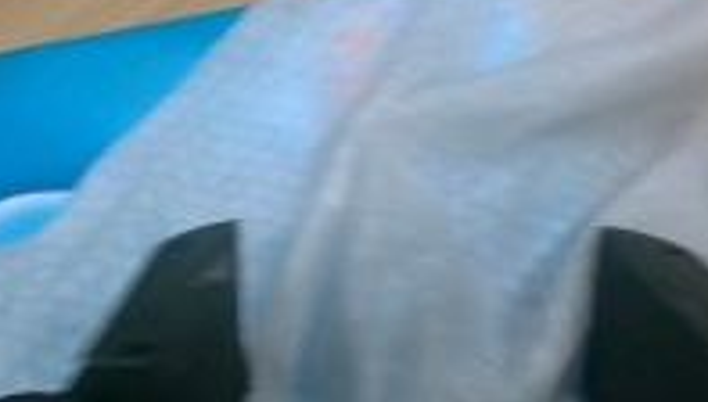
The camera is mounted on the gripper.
Quick one: depth of the point at x=102, y=23? In millimeters, please.
244 millimetres
Quick one: depth of the point at x=156, y=141? In millimeters, please.
117 millimetres
Quick one: depth of the point at x=260, y=102? In millimeters, please.
121 millimetres
Quick one: depth of the point at x=23, y=55? In millimeters, please.
148 millimetres
Quick one: depth of the point at x=55, y=209? In millimeters, please.
121 millimetres
Quick one: depth of the point at x=231, y=73? In millimeters, please.
123 millimetres
